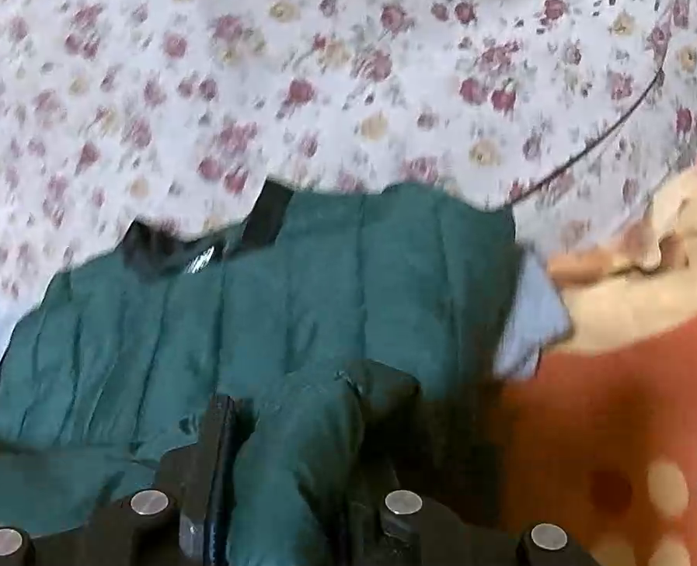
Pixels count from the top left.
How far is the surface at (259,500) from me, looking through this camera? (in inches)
The surface at (259,500) sits about 3.1 in away.
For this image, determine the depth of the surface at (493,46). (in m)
The camera is 0.379 m from the surface at (493,46).
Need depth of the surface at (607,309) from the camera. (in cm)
I'd estimate 32.5 cm.
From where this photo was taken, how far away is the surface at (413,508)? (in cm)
8.1 cm.
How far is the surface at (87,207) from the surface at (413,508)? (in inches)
Roughly 21.0 in in a straight line.
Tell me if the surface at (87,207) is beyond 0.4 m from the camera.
Yes.
